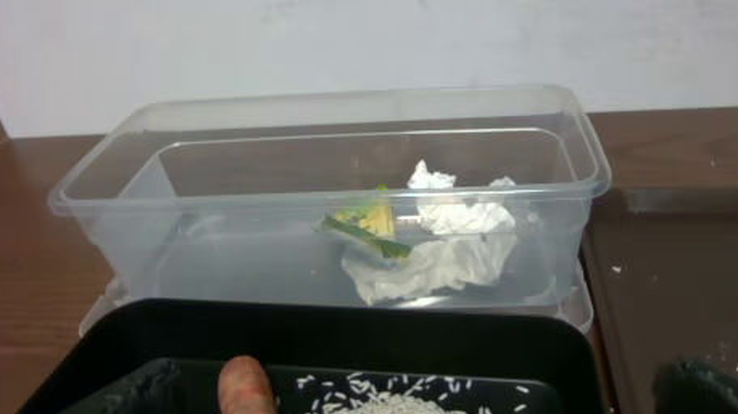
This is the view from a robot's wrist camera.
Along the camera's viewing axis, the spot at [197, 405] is 299 millimetres out.
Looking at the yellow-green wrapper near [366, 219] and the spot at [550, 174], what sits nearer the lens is the yellow-green wrapper near [366, 219].
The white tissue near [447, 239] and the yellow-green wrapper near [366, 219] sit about 47 millimetres from each other.
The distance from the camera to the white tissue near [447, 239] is 293 millimetres.
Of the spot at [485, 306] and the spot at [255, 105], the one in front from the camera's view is the spot at [485, 306].
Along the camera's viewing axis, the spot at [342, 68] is 601 millimetres out.
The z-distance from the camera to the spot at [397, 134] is 386 millimetres.
